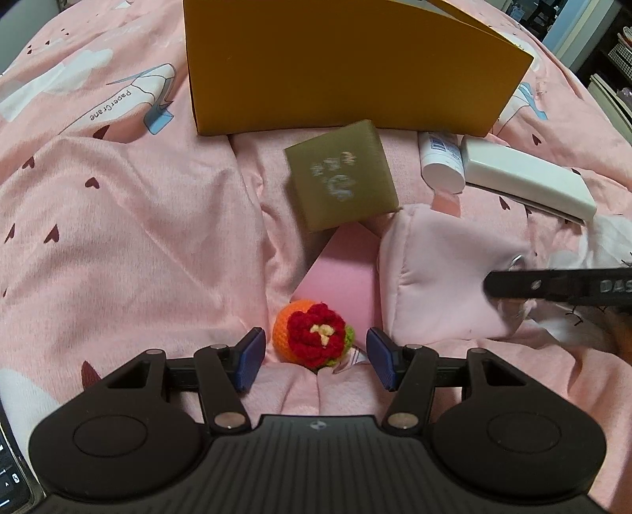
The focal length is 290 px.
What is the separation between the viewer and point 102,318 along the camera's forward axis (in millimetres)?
109

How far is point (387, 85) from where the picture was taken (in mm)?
200

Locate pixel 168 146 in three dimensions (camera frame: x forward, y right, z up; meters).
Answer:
(0.187, -0.111, 0.088)

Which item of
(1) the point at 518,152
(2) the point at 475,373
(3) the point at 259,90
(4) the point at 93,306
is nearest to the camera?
(2) the point at 475,373

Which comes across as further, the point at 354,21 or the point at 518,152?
the point at 518,152

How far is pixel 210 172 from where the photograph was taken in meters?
0.18

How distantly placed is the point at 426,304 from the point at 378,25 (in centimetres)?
19.2

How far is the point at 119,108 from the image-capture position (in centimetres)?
18.1

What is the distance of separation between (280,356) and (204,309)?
2.11 inches

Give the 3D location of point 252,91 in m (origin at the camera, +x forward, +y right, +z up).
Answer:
(0.182, -0.047, 0.124)

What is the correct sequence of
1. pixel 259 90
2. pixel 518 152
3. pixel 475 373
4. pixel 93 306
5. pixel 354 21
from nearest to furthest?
1. pixel 475 373
2. pixel 93 306
3. pixel 354 21
4. pixel 259 90
5. pixel 518 152

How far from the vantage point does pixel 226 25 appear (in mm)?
131

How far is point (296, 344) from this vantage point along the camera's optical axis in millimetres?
158

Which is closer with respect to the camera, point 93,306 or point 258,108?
point 93,306

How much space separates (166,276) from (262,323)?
7.1cm

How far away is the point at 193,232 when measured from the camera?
0.17 metres

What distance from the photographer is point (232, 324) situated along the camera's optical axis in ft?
0.59

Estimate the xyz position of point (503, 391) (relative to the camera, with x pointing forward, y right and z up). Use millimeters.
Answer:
(63, 51, -34)

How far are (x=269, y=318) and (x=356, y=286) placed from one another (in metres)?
0.07

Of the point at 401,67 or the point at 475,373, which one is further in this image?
the point at 401,67

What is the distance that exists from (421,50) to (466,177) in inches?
4.79

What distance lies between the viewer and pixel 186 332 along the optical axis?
14.6 cm

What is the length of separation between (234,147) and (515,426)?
23.8 cm
